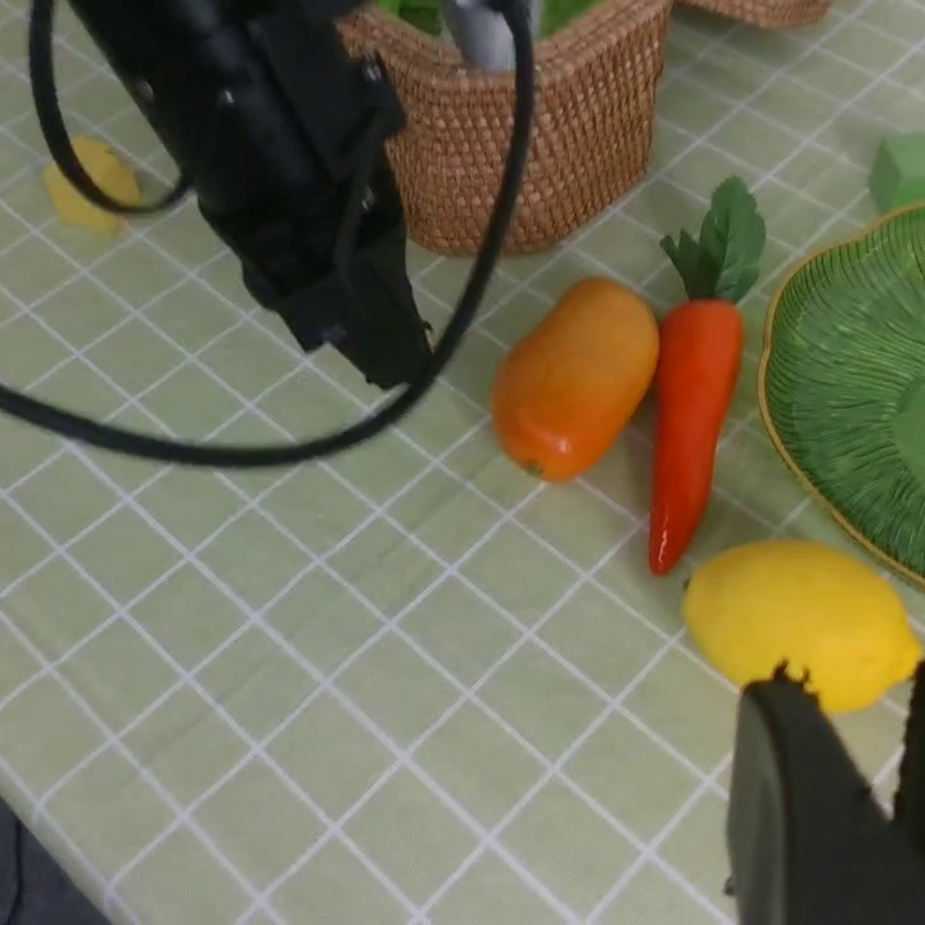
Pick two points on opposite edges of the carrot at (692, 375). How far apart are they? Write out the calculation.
Real size ≈ 3.8 cm
Edges: (656, 368), (736, 384)
Size in pixels = √((736 - 656)² + (384 - 368)²) = 82 px
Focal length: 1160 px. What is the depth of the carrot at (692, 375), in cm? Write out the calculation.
Depth = focal length × real size / size in pixels = 1160 × 3.8 / 82 = 53.8 cm
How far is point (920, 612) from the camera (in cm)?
51.2
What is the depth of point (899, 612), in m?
0.453
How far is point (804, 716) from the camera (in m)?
0.100
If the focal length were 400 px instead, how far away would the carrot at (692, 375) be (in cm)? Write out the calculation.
Depth = focal length × real size / size in pixels = 400 × 3.8 / 82 = 18.5 cm
